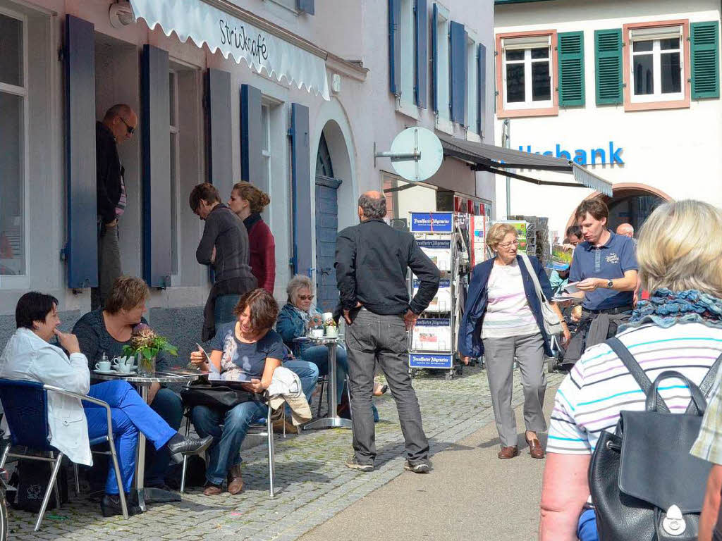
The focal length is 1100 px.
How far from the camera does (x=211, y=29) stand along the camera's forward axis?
740 centimetres

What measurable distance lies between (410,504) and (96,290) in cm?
321

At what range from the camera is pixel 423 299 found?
7.55 metres

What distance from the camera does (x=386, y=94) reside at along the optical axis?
598 inches

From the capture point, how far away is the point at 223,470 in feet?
20.9

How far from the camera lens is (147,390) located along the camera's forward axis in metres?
6.20

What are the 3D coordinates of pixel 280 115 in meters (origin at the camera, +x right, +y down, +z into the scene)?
(-0.86, -1.66, 11.78)

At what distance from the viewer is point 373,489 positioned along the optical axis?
6.68 meters

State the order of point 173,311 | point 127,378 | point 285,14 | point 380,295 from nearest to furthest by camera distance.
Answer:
point 127,378
point 380,295
point 173,311
point 285,14

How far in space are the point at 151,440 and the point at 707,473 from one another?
13.6 feet

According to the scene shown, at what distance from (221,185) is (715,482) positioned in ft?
28.0

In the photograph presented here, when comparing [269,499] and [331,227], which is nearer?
[269,499]

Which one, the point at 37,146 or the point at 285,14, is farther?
the point at 285,14

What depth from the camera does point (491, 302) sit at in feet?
26.7

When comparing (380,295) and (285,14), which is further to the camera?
(285,14)

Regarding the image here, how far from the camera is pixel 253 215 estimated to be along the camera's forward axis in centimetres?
940

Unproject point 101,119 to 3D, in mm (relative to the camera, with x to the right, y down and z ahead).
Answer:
(-2127, -1242, 9008)

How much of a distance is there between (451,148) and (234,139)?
5.60 meters

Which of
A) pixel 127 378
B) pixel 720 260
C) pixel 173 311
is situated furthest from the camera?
pixel 173 311

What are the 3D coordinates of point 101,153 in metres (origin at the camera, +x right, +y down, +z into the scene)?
(-1.92, -0.86, 8.13)

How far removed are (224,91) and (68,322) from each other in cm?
329

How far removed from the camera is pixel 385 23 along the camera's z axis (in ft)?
49.8

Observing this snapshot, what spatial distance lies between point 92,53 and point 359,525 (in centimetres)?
410
